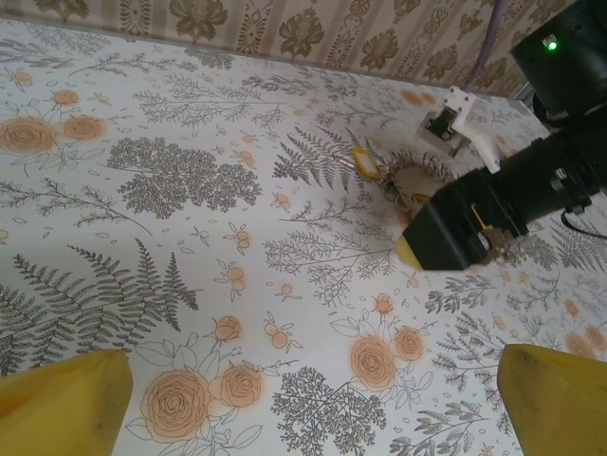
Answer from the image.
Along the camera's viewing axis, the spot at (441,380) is 30.5 centimetres out.
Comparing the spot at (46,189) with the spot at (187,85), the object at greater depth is the spot at (187,85).
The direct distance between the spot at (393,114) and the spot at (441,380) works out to 36.5 centimetres.
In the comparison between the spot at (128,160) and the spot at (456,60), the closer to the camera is the spot at (128,160).
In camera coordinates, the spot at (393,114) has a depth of 52.8 centimetres.
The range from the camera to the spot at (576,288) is 45.4 centimetres.
